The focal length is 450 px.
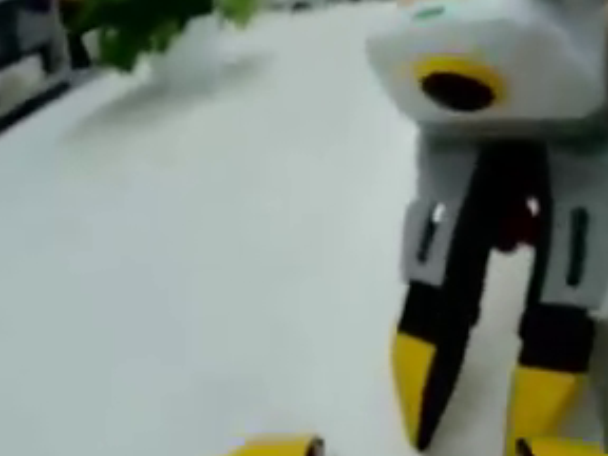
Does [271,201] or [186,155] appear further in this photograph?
[186,155]

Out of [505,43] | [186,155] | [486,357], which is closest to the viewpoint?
[505,43]

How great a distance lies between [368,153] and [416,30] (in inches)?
12.23

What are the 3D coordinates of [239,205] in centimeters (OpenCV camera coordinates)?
(-5.5, -1.8, 37.8)

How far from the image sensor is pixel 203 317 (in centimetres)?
26.9

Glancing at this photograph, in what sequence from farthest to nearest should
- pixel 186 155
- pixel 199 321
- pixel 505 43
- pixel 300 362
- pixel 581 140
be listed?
1. pixel 186 155
2. pixel 199 321
3. pixel 300 362
4. pixel 581 140
5. pixel 505 43

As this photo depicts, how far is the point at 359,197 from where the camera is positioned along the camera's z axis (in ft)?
1.15

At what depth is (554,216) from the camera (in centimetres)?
13.2

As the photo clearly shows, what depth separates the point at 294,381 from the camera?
21.7 centimetres

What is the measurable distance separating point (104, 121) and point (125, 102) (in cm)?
10.4

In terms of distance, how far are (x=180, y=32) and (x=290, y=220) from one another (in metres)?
0.54

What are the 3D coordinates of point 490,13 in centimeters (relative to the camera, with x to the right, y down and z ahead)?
(4.4, -5.4, 9.6)

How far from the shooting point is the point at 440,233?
0.542 feet

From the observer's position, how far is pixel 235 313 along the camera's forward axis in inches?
10.54

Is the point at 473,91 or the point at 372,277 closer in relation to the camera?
the point at 473,91

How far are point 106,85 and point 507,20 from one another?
115.7 centimetres

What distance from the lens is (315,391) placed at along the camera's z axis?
0.685 feet

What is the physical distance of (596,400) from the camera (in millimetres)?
163

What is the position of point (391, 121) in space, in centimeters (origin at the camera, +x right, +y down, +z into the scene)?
(9.4, -11.8, 47.7)

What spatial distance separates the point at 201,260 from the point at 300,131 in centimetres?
22.5

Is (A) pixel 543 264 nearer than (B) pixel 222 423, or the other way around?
(A) pixel 543 264

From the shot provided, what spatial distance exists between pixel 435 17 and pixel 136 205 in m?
0.37

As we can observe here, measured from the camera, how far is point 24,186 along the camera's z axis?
554 mm
